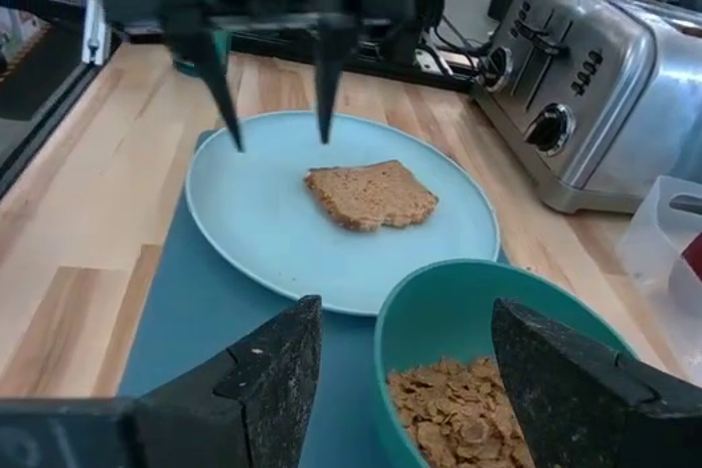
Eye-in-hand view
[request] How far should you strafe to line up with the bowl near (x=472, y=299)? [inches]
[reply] 2.0 inches right
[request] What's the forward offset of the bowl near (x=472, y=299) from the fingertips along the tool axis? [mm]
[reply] 143 millimetres
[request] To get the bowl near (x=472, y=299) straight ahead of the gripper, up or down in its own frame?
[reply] down
